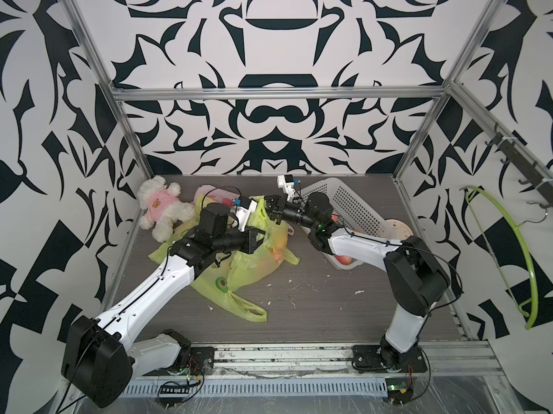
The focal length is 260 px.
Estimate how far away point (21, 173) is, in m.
0.606
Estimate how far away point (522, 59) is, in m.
0.687
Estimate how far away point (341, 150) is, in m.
1.176
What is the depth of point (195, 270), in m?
0.547
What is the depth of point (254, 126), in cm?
108.1
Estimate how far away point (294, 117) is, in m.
1.043
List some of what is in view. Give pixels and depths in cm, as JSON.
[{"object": "green circuit board", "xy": [397, 388], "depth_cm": 71.5}, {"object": "green hoop", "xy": [484, 193], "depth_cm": 74.2}, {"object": "white plush bear pink shirt", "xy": [162, 204], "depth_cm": 100.4}]
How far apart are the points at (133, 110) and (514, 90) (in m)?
1.220
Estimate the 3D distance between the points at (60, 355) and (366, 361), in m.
0.727
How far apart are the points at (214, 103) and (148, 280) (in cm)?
72.7
